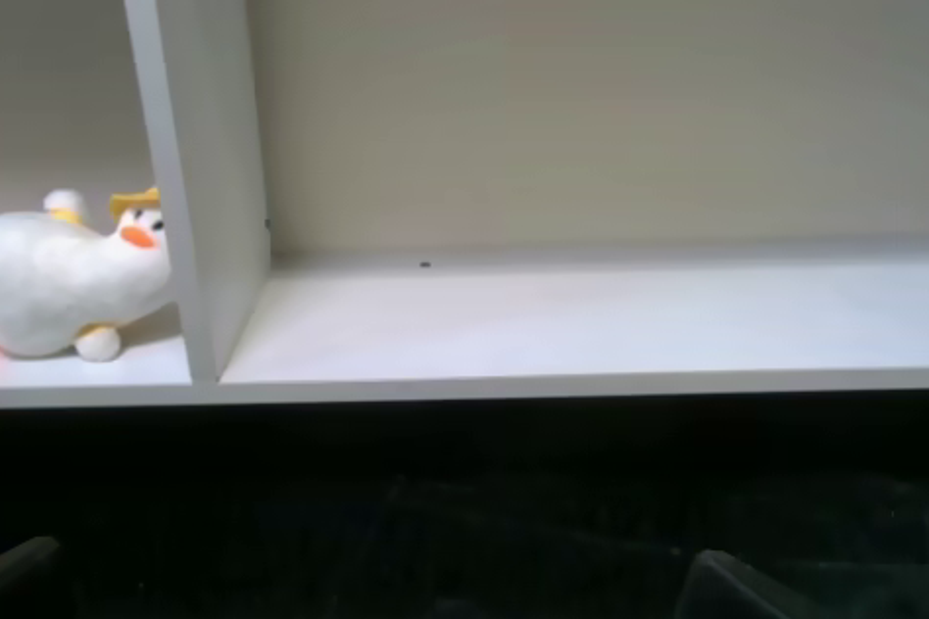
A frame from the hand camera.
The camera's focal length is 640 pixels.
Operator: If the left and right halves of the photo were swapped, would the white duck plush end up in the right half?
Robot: Yes.
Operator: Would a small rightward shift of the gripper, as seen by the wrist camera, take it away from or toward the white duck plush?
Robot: Away from.
